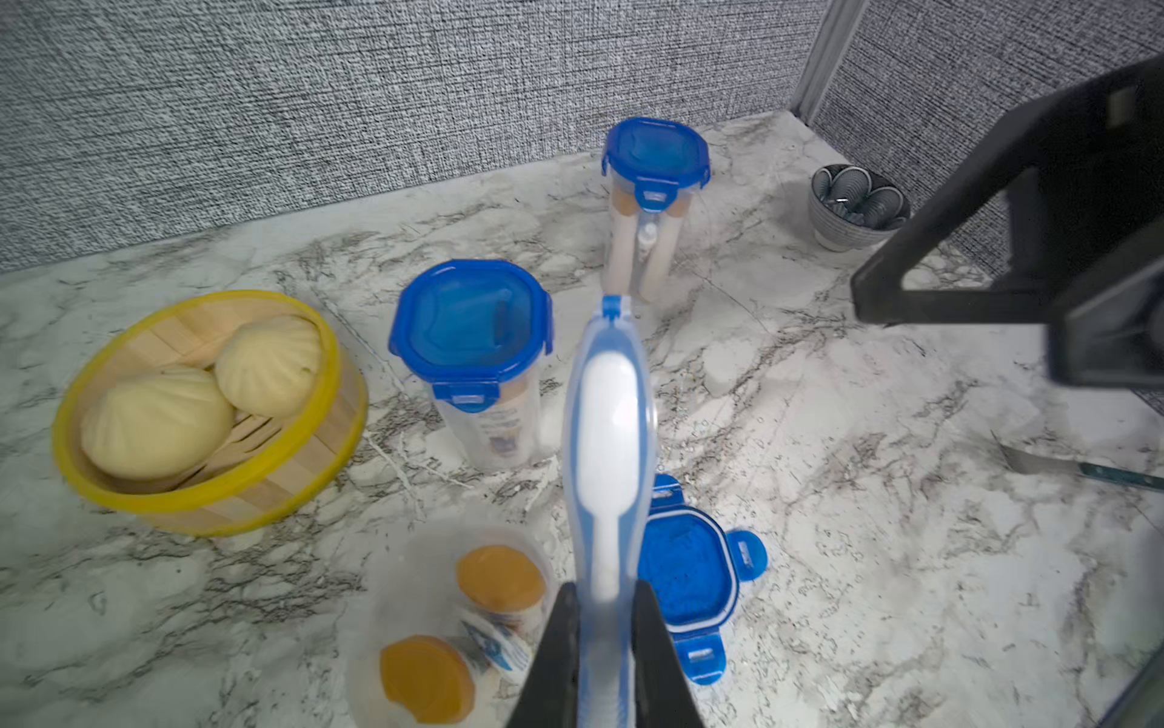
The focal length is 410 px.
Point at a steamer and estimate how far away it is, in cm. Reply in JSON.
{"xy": [188, 504], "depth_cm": 24.0}
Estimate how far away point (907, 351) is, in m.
0.426
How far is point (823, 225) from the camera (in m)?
0.466
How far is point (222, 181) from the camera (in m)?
0.435
